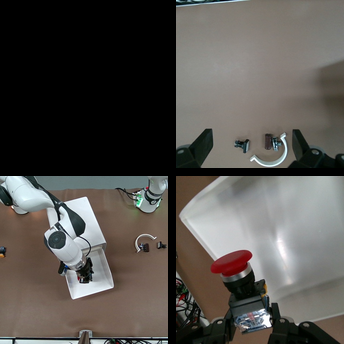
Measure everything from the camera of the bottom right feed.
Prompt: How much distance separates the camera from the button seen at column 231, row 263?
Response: Estimated at 11.3 cm.

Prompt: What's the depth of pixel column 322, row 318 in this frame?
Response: 25.2 cm from the camera.

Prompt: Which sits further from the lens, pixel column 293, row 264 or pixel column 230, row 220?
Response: Pixel column 293, row 264 is farther.

